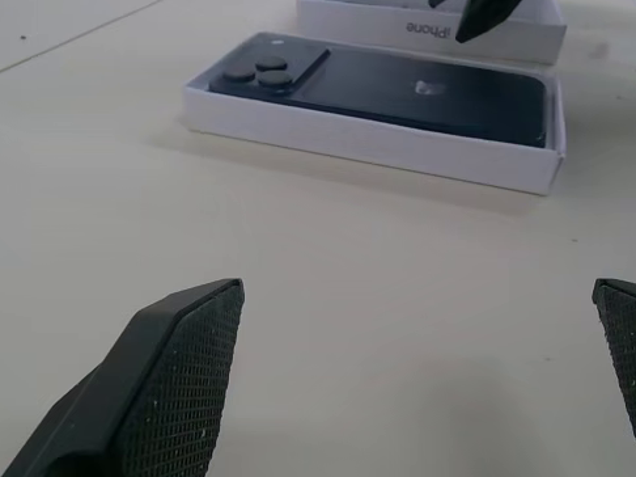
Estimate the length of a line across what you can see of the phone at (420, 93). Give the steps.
Real span ≈ 15.7 cm
Edge pixels: (225, 61), (545, 114)
Span in pixels = sqrt((545 - 225)^2 + (114 - 61)^2) = 324 px
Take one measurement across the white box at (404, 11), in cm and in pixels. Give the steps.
Real span ≈ 18.0 cm
Edge pixels: (297, 0), (565, 29)
Span in pixels = sqrt((565 - 297)^2 + (29 - 0)^2) = 270 px
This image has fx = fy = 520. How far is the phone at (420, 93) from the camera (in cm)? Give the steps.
Distance from the camera = focal length * real span / span in pixels = 520 * 15.7 / 324 = 25.2 cm
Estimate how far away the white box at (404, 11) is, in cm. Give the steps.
Distance from the camera = focal length * real span / span in pixels = 520 * 18.0 / 270 = 34.7 cm
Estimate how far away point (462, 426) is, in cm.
12.6
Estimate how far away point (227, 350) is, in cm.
9.4
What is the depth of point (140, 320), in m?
0.074
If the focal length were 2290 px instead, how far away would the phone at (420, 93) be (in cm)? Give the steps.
Distance from the camera = focal length * real span / span in pixels = 2290 * 15.7 / 324 = 111.0 cm
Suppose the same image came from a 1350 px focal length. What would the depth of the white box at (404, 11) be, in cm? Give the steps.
Distance from the camera = focal length * real span / span in pixels = 1350 * 18.0 / 270 = 90.0 cm
